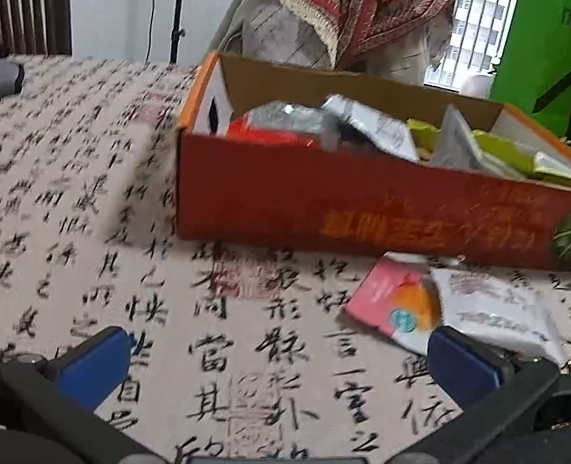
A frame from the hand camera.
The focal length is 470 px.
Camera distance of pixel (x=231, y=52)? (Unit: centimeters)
Its depth is about 118.0 cm.

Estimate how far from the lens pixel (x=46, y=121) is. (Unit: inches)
Roughly 16.3 in.

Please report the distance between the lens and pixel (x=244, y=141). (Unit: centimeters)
Around 24.8 cm.

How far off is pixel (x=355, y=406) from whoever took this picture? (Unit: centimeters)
Roughly 19.8 cm from the viewpoint.

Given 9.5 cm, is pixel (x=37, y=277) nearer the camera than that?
No.

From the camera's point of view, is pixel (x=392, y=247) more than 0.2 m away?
Yes.

